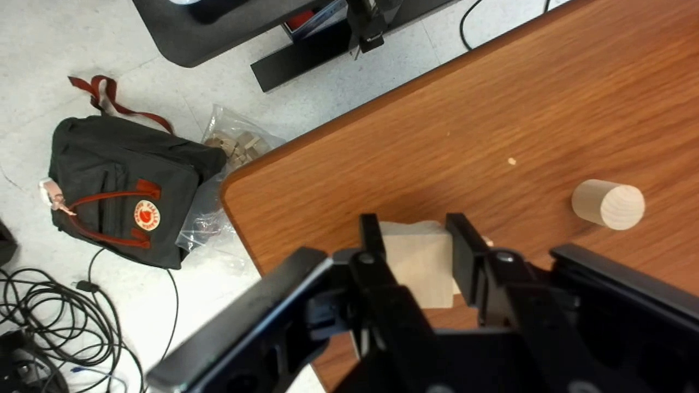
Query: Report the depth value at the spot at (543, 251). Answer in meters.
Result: 0.296 meters
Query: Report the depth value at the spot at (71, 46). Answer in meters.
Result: 0.907 meters
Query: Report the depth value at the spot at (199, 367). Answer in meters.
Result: 0.081 meters
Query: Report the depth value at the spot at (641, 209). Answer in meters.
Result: 0.253 meters
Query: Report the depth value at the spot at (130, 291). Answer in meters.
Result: 1.014 meters
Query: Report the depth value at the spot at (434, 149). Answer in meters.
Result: 0.276 meters
